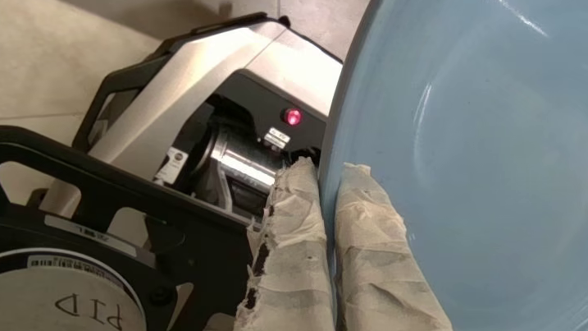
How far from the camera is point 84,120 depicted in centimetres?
94.7

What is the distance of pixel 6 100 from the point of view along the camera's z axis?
0.98 m

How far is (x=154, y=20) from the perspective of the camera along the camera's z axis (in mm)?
1023

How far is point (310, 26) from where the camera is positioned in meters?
1.12

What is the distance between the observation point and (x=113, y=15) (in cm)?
99.8

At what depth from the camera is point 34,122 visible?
1.00 metres

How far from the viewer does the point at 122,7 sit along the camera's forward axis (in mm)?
999
